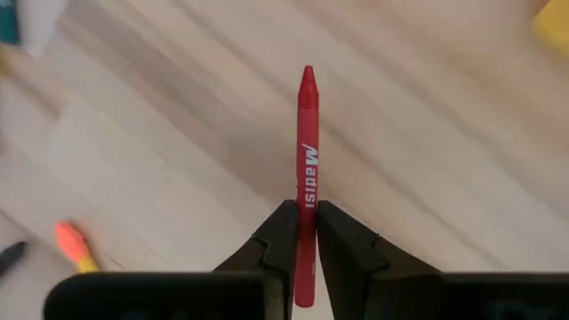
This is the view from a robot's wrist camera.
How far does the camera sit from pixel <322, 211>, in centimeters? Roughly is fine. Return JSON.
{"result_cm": 10}
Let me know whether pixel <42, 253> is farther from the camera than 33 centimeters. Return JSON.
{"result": false}
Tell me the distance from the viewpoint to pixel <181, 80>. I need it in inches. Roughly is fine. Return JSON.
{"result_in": 6}
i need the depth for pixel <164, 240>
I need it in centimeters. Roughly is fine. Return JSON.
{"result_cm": 17}
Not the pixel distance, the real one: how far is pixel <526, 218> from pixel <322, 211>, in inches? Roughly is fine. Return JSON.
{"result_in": 5}
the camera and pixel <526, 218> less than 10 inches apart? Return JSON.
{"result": true}
